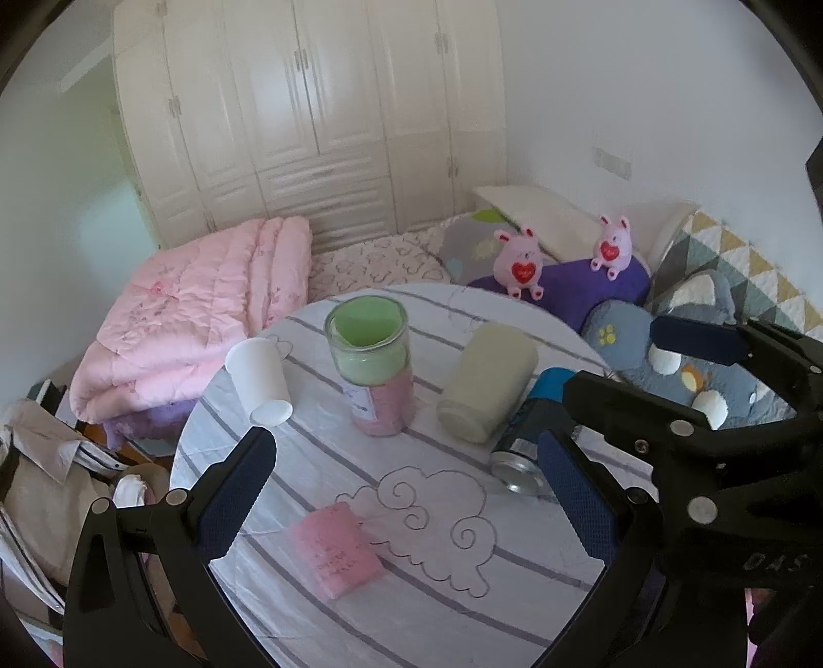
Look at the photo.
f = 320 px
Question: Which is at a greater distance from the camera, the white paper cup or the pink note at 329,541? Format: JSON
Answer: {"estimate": "white paper cup"}

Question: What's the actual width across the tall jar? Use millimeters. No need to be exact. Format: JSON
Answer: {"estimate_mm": 61}

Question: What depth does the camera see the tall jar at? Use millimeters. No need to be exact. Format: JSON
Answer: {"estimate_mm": 271}

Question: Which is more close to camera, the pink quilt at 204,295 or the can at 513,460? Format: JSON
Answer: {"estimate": "can"}

